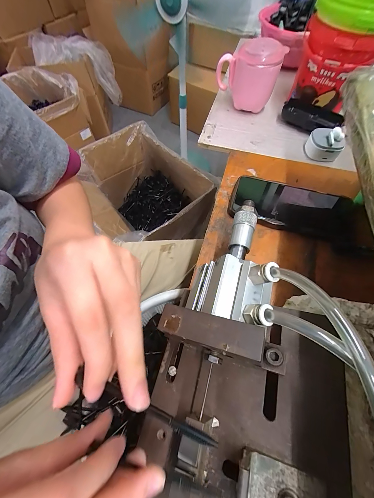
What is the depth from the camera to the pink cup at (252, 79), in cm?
39.6
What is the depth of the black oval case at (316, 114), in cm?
40.2
